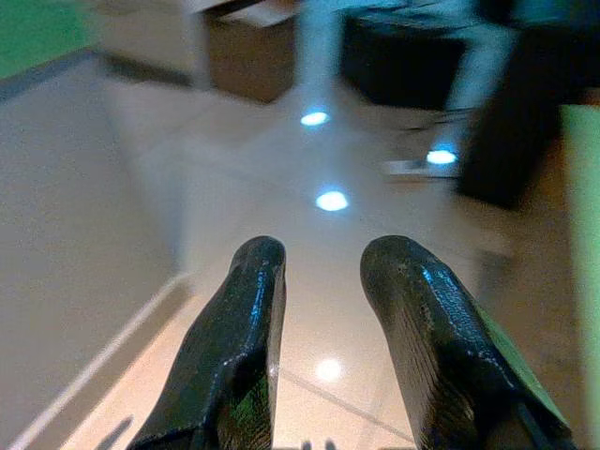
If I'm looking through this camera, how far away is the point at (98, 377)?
29.3 inches

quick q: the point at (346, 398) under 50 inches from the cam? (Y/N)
Y

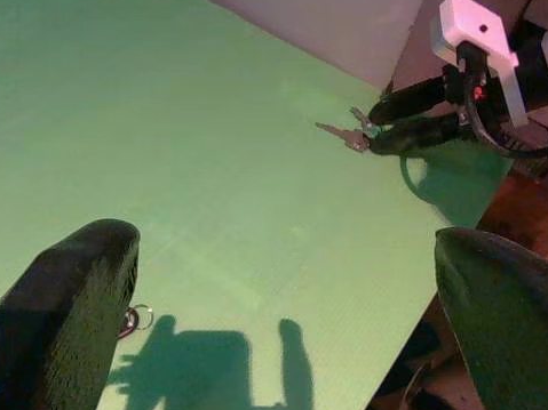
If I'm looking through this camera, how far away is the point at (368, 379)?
11.1 inches

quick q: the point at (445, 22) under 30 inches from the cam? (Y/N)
Y

